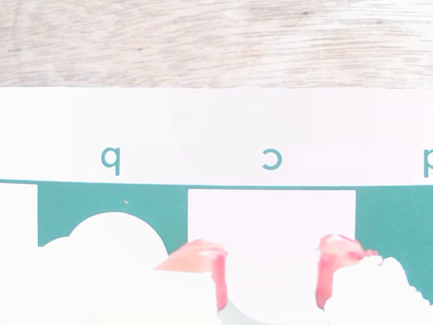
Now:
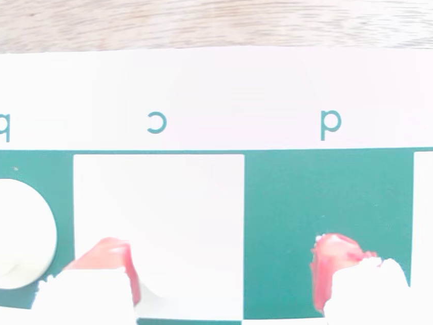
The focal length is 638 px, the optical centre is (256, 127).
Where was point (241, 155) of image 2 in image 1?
[353, 191]
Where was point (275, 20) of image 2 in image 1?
[380, 63]
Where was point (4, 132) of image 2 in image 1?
[114, 165]
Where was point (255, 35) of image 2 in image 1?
[362, 77]
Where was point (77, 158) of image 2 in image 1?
[191, 193]
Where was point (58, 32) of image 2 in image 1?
[168, 67]
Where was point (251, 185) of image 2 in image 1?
[359, 218]
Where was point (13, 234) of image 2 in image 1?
[121, 265]
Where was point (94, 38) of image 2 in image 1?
[205, 75]
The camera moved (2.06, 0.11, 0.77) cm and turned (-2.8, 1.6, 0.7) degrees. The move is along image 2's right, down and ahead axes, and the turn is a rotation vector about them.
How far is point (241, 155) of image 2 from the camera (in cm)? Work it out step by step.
Same point in image 1: (353, 191)
Lens distortion: small
With the camera's turn undone = (353, 191) rotated by (2.8, -1.6, -0.7) degrees = (335, 158)
Disparity in x = 335 − 241 = 94 px
Pixels from centre = 335 − 256 = 79 px
Depth = (focal length × move right − pixels from centre × move ahead) ÷ disparity = (638 × 2.06 − 79 × 0.77) ÷ 94 = (1314.28 − 60.83) ÷ 94 = 1253.45 ÷ 94 = 13.3 cm
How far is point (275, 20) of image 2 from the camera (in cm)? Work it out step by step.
Same point in image 1: (380, 63)
Lens distortion: small
With the camera's turn undone = (380, 63) rotated by (2.8, -1.6, -0.7) degrees = (361, 30)
Disparity in x = 361 − 275 = 86 px
Pixels from centre = 361 − 256 = 105 px
Depth = (focal length × move right − pixels from centre × move ahead) ÷ disparity = (638 × 2.06 − 105 × 0.77) ÷ 86 = (1314.28 − 80.85) ÷ 86 = 1233.43 ÷ 86 = 14.3 cm
